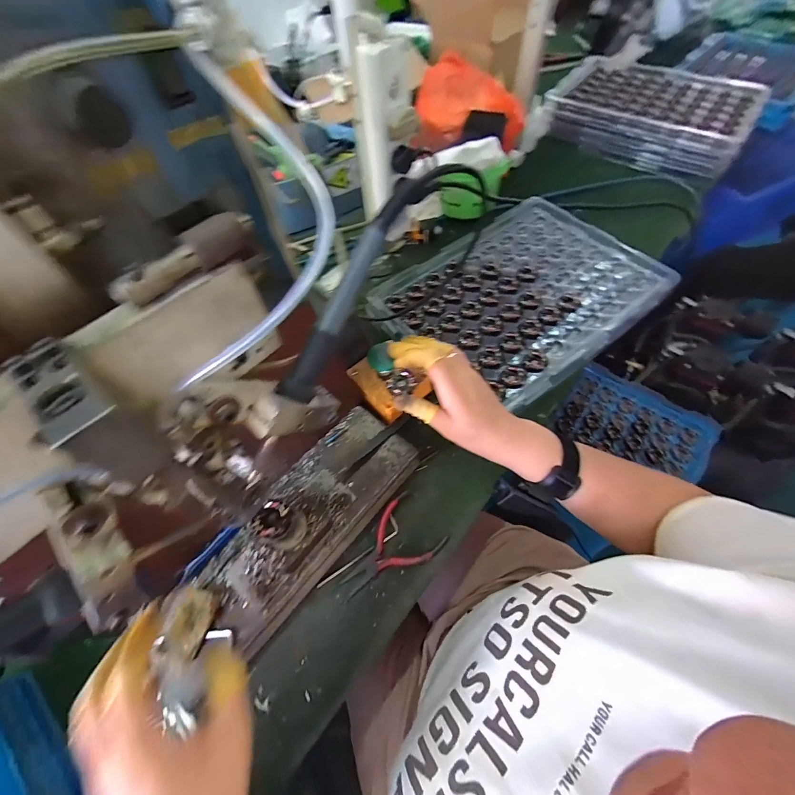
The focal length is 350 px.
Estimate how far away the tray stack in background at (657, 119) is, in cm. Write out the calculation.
Edges: (544, 95), (752, 132)
Real size parallel to the image plane ≈ 45.6 cm
Apparent size = √((752 − 544)² + (132 − 95)²) = 211 px
Depth = focal length × real size / apparent size = 350 × 45.6 / 211 = 75.6 cm
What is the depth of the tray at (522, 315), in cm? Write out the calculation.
Edges: (366, 307), (677, 275)
Real size parallel to the image plane ≈ 46.5 cm
Apparent size = √((677 − 366)² + (307 − 275)²) = 313 px
Depth = focal length × real size / apparent size = 350 × 46.5 / 313 = 52.0 cm
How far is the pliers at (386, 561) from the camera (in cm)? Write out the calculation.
Edges: (404, 494), (349, 599)
Real size parallel to the image plane ≈ 12.4 cm
Apparent size = √((404 − 349)² + (599 − 494)²) = 119 px
Depth = focal length × real size / apparent size = 350 × 12.4 / 119 = 36.5 cm
